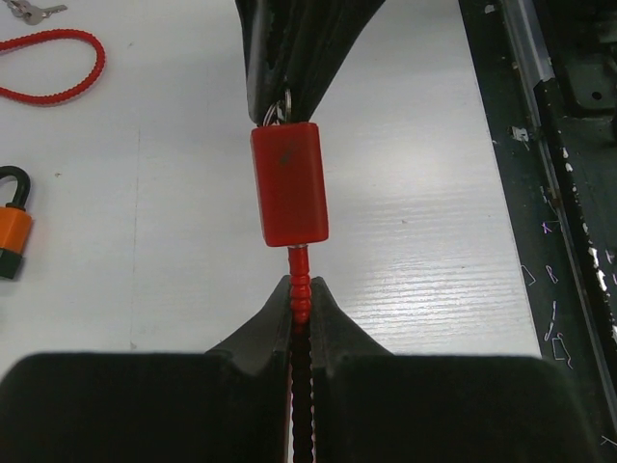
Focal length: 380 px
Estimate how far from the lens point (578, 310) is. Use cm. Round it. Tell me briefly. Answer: Judging by eye, point (578, 310) is 24 cm from the camera.
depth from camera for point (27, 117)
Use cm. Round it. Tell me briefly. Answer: Point (27, 117) has a depth from the camera of 26 cm.
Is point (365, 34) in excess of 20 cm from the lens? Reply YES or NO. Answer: YES
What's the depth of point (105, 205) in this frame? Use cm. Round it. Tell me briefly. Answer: The range from the camera to point (105, 205) is 24 cm.
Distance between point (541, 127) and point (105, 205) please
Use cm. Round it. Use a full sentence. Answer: Point (105, 205) lies at a distance from point (541, 127) of about 30 cm.
